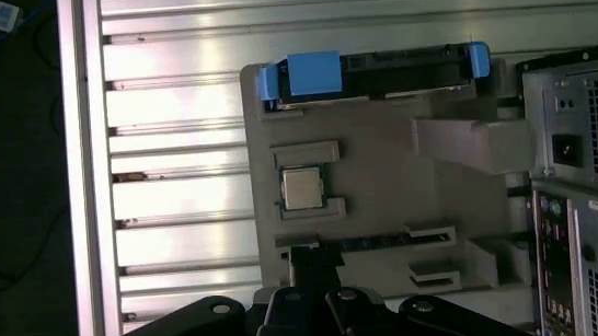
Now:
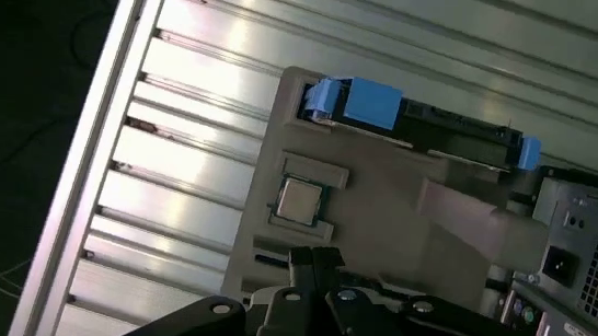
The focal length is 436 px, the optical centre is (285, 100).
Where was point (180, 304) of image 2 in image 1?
hidden
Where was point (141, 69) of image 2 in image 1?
[108, 125]
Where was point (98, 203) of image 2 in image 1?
[118, 265]
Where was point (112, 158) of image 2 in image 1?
[114, 218]
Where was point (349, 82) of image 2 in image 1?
[286, 62]
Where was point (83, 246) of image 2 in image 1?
[121, 310]
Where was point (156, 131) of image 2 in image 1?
[146, 177]
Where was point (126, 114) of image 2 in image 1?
[111, 172]
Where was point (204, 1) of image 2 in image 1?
[141, 39]
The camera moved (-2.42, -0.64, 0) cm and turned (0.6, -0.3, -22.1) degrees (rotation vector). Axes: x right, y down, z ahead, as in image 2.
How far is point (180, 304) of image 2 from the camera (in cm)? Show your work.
Match in image 1: hidden, so can't triangulate
Estimated depth ≈ 36.7 cm
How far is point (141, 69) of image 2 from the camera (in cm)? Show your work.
Match in image 1: (108, 125)
Lens distortion: small
Without the rotation = (108, 125) rotated by (-0.6, 0.3, 22.1) degrees = (113, 62)
Disparity in x = 113 - 141 = -28 px
Pixels from centre = 113 - 285 = -172 px
Depth = (focal length * move right - pixels from centre * move ahead) / disparity = (436 * (-2.42) - (-172) * 0) / (-28) = (-1055.12 - 0) / (-28) = -1055.12 / (-28) = 37.7 cm
